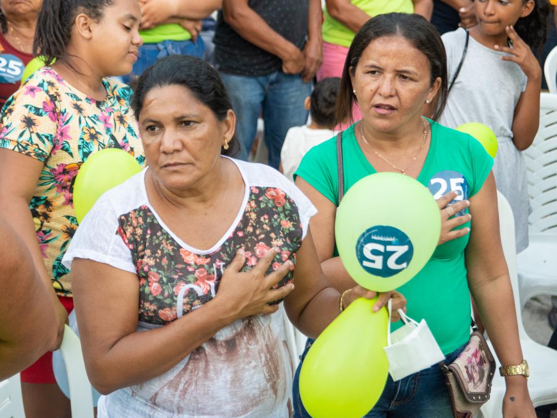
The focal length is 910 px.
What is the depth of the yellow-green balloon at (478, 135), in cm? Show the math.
Edge pixels: (458, 126), (495, 156)
True size ≈ 16.8 cm
Apparent size = √((495 − 458)² + (156 − 126)²) = 48 px
Distance = focal length × true size / apparent size = 910 × 16.8 / 48 = 318.5 cm
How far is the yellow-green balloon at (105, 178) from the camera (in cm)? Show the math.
Edge pixels: (74, 212), (135, 158)
True size ≈ 23.8 cm
Apparent size = √((135 − 74)² + (212 − 158)²) = 81 px
Distance = focal length × true size / apparent size = 910 × 23.8 / 81 = 267.4 cm
